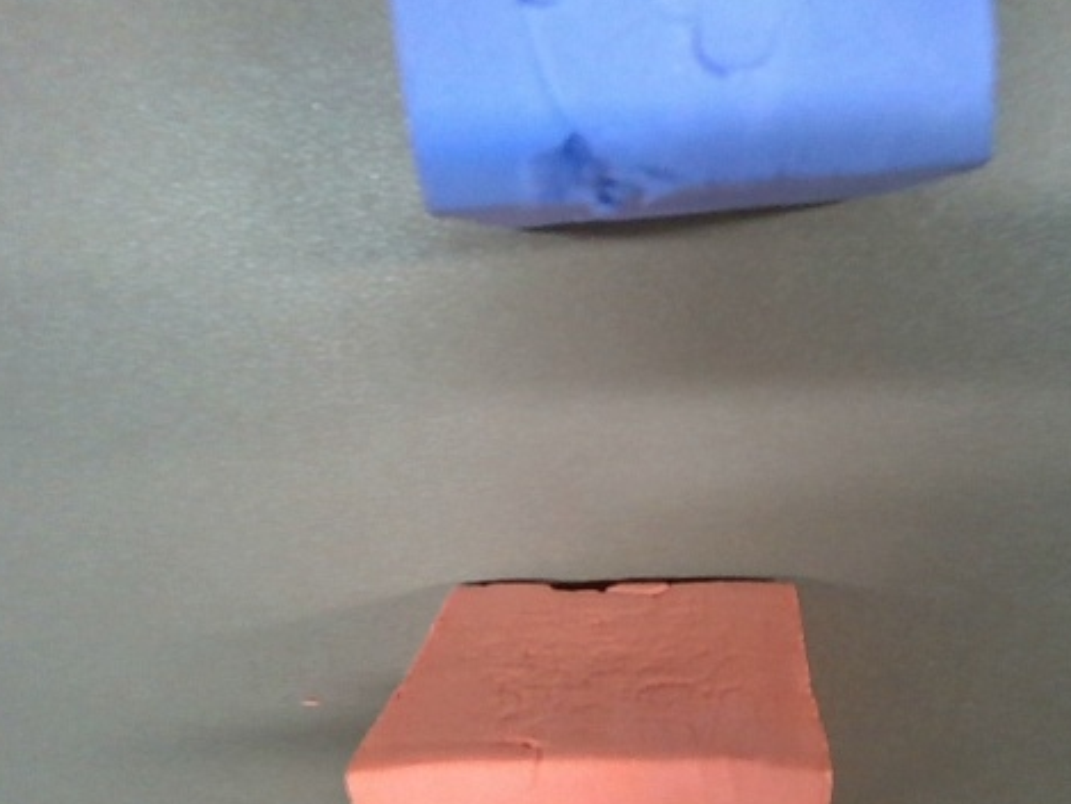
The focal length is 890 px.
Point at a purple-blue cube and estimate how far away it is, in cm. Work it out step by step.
Pixel: (688, 76)
Edge pixels: (400, 87), (994, 87)
Size in pixels = 994 - 400 = 594 px
True size ≈ 6.1 cm
Distance = focal length × true size / size in pixels = 890 × 6.1 / 594 = 9.1 cm
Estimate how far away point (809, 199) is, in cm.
11.7
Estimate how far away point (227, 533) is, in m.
0.164
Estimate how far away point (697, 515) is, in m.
0.165
